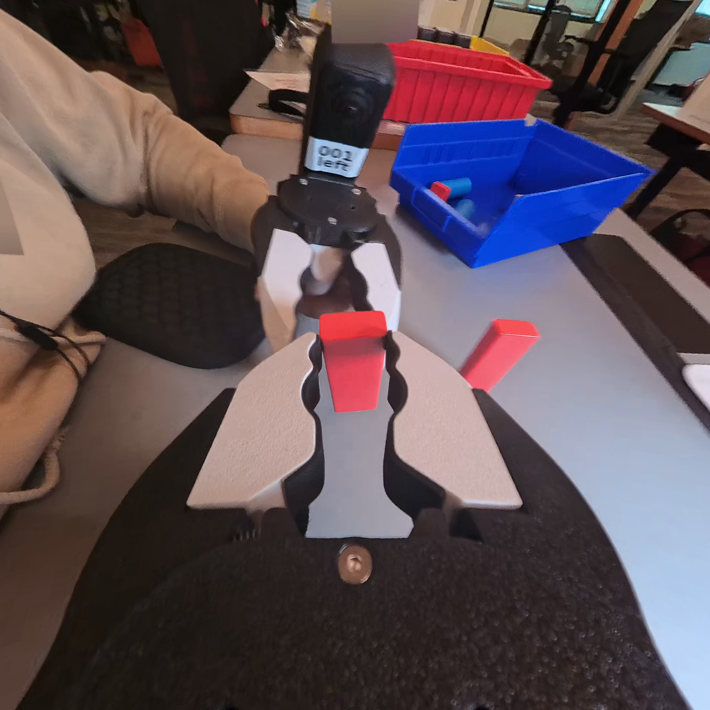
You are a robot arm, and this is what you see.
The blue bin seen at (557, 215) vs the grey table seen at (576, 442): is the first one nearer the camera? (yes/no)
no

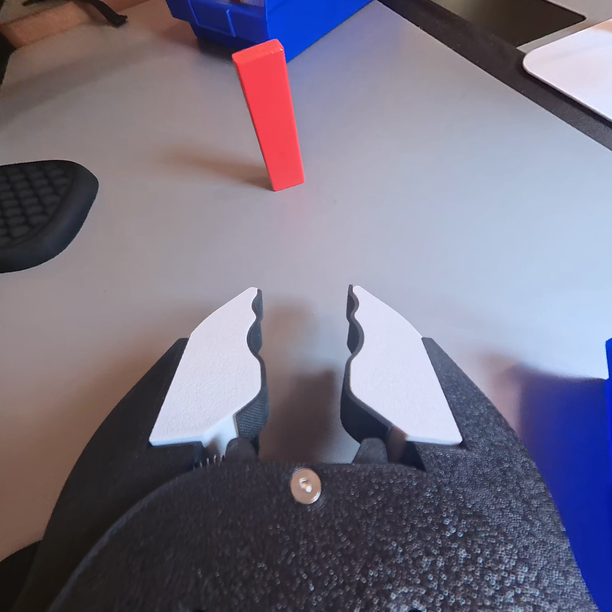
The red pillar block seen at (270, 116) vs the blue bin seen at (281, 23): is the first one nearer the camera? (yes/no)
yes

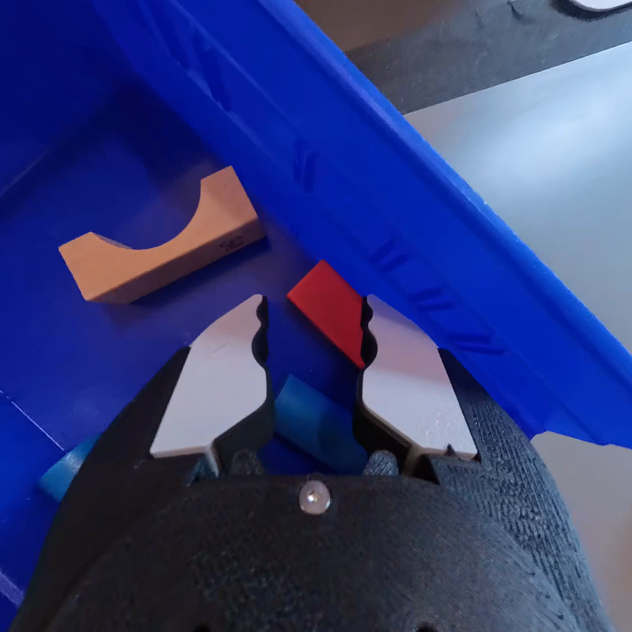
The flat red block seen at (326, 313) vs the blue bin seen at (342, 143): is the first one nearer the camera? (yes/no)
no

